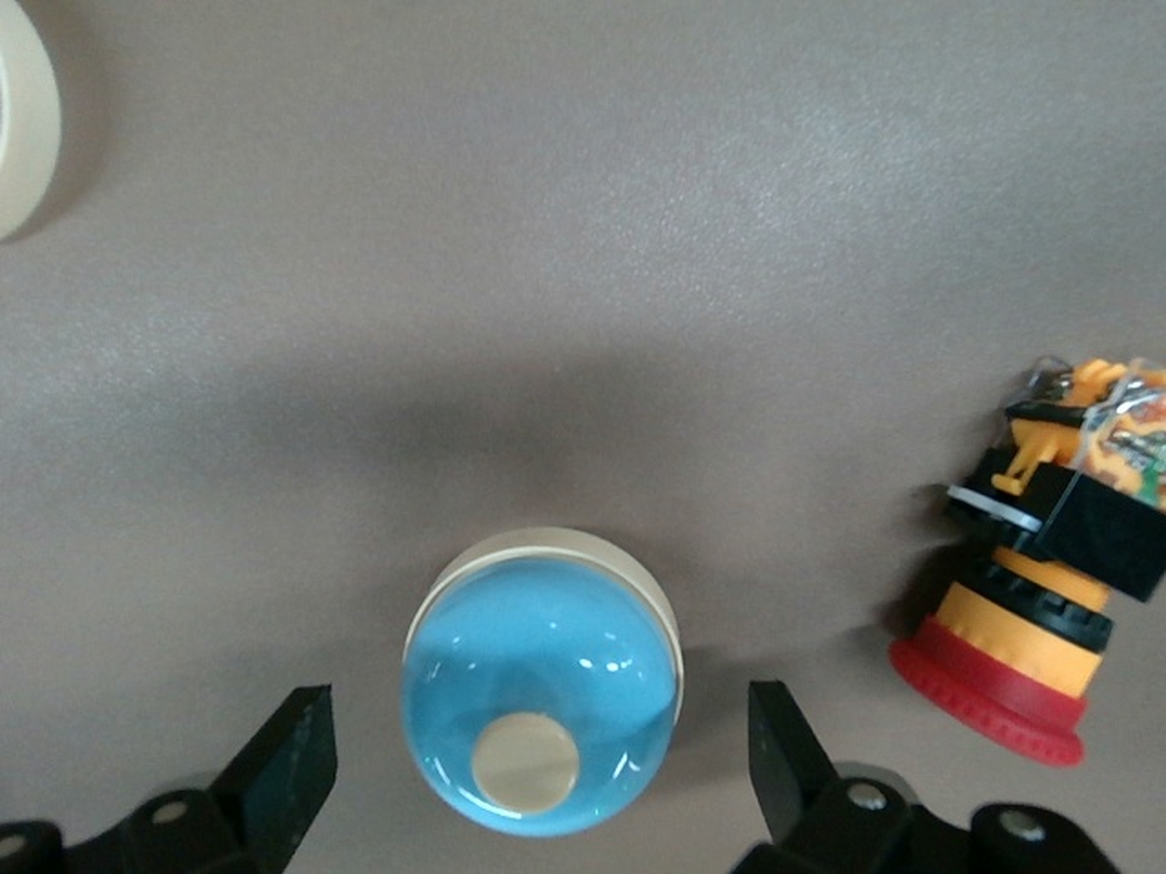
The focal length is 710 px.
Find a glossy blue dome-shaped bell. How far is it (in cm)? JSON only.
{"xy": [543, 669], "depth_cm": 12.8}
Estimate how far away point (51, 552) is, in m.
0.167
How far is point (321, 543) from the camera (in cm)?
16.4
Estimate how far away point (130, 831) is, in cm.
10.0
